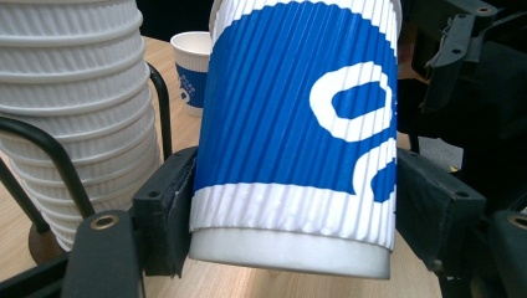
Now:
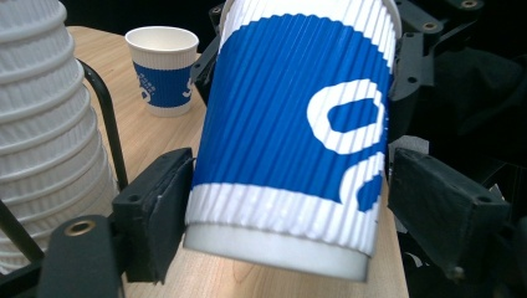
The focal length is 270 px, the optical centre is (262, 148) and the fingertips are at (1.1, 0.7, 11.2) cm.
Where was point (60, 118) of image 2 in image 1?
[130, 110]
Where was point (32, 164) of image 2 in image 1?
[106, 150]
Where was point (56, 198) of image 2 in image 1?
[119, 182]
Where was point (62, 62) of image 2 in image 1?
[137, 61]
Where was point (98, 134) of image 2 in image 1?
[154, 128]
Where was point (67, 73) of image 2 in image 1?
[139, 71]
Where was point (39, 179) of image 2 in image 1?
[109, 164]
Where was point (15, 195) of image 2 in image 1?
[89, 177]
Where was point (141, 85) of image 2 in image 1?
[181, 86]
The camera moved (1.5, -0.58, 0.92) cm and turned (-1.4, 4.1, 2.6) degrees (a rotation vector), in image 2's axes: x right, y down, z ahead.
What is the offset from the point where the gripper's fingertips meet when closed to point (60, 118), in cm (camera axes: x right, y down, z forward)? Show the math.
In image 1: (130, 110)
Lens distortion: small
Corrected for the turn = (130, 110) rotated by (1.4, -4.1, -2.6) degrees = (103, 108)
Shift in x = 103 - 60 = 43 px
Pixels from centre = 103 - 262 = -159 px
Depth = (focal length * move right - pixels from centre * move ahead) / shift = (270 * 1.5 - (-159) * 0.92) / 43 = (405 - (-146.28)) / 43 = 551.28 / 43 = 12.8 cm
Right of the camera = (x - centre x) * depth / focal length = (60 - 262) * 12.8 / 270 = -9.6 cm
Down from the camera = (y - centre y) * depth / focal length = (118 - 148) * 12.8 / 270 = -1.4 cm
From the fingertips = (right, down, depth) - fingertips = (-9.6, -1.4, 12.8) - (1.1, 0.7, 11.2) = (-10.7, -2.1, 1.6) cm
Between the fingers? no
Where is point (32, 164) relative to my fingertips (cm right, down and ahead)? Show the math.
In image 1: (106, 150)
Lens distortion: small
Corrected for the turn = (106, 150) rotated by (1.4, -4.1, -2.6) degrees = (79, 151)
Shift in x = 79 - 32 = 47 px
Pixels from centre = 79 - 262 = -183 px
Depth = (focal length * move right - pixels from centre * move ahead) / shift = (270 * 1.5 - (-183) * 0.92) / 47 = (405 - (-168.36)) / 47 = 573.36 / 47 = 12.2 cm
Right of the camera = (x - centre x) * depth / focal length = (32 - 262) * 12.2 / 270 = -10.4 cm
Down from the camera = (y - centre y) * depth / focal length = (164 - 148) * 12.2 / 270 = 0.7 cm
From the fingertips = (right, down, depth) - fingertips = (-10.4, 0.7, 12.2) - (1.1, 0.7, 11.2) = (-11.5, 0.0, 1.0) cm
Between the fingers? no
